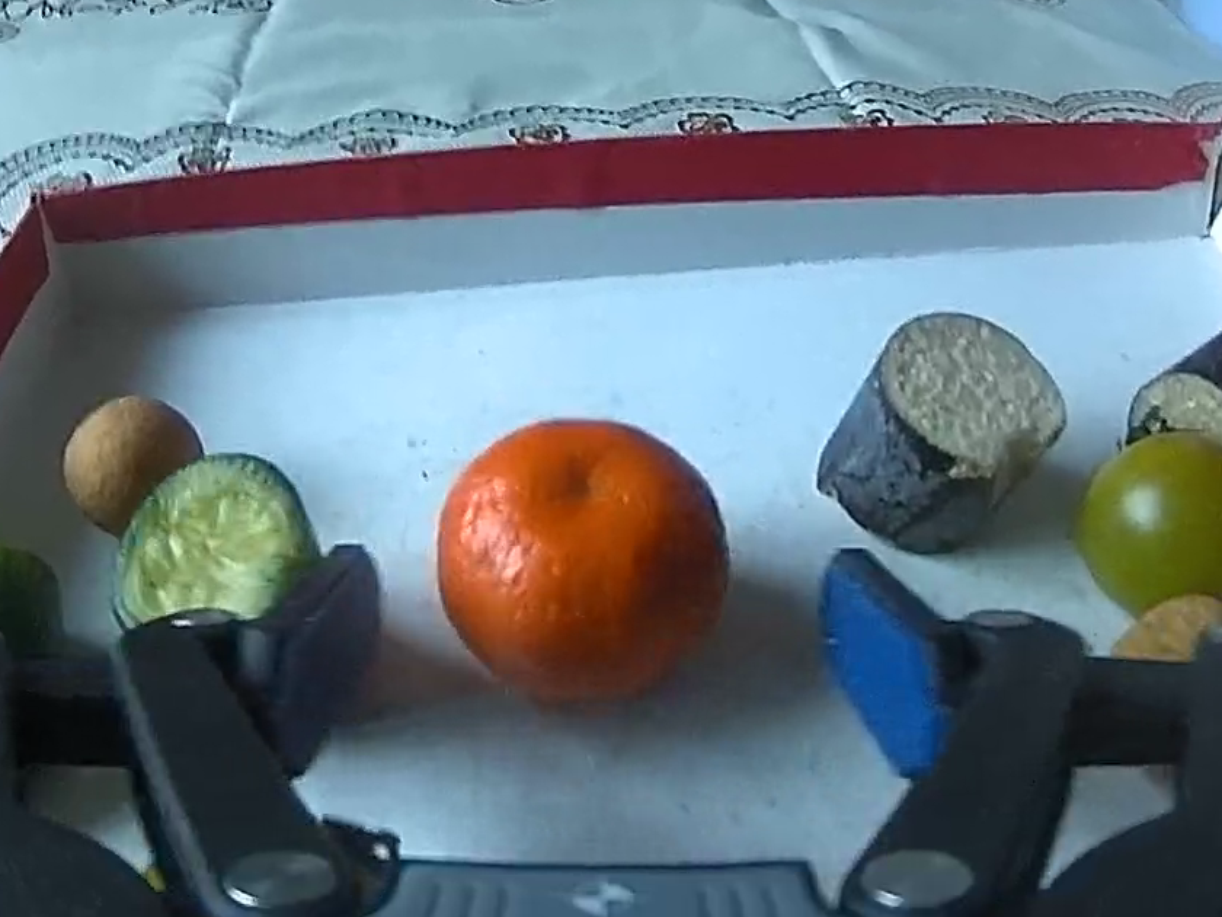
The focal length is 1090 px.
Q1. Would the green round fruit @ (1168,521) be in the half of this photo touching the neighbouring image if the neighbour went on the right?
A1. yes

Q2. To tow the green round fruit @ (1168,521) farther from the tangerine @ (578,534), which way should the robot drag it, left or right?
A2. right

